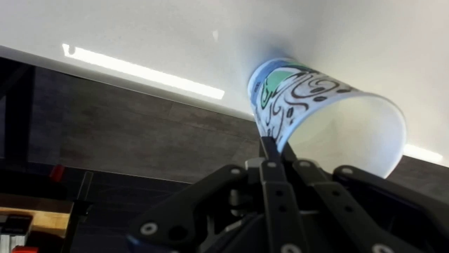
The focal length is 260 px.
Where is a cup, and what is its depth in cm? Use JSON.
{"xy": [339, 123], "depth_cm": 20.9}
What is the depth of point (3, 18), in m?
0.177
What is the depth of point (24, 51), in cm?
19.4
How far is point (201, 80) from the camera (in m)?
0.235
